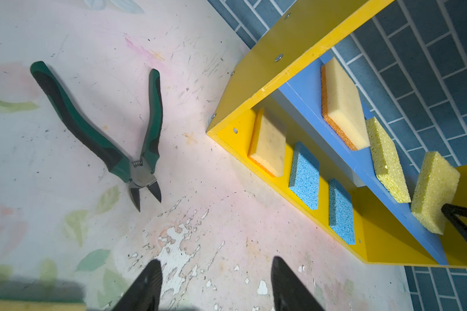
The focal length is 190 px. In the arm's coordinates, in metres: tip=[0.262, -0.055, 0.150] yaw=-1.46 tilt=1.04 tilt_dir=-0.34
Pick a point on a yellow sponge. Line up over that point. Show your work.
Yellow sponge: at (433, 186)
Spot straight below the gripper: (128, 258)
Error right in the image ≈ 0.418 m
Error up in the image ≈ 0.093 m
Image right, in the arm's axes = (cos(yaw), sin(yaw)) = (cos(-1.46), sin(-1.46)) = (0.111, -0.994)
Image up, in the arm's axes = (-sin(yaw), cos(yaw)) = (0.994, 0.111)
Move = error right × image right + error up × image up = 0.418 × (0.111, -0.994) + 0.093 × (0.994, 0.111) = (0.139, -0.405) m
Goal = tip + move = (0.262, -0.055) + (0.139, -0.405) = (0.401, -0.460) m
Distance to move = √(0.139² + (-0.405)²) = 0.428 m
Lined up before the move (within 0.02 m)? 0.428 ≥ 0.02, so no
